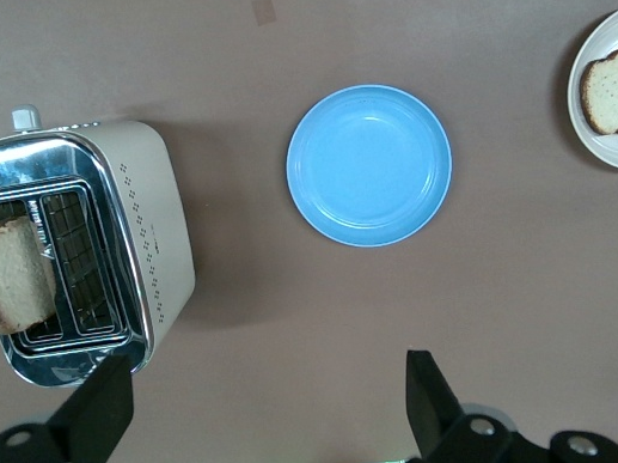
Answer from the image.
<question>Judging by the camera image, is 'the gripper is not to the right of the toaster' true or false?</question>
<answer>false</answer>
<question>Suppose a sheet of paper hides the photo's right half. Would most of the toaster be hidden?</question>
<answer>no</answer>
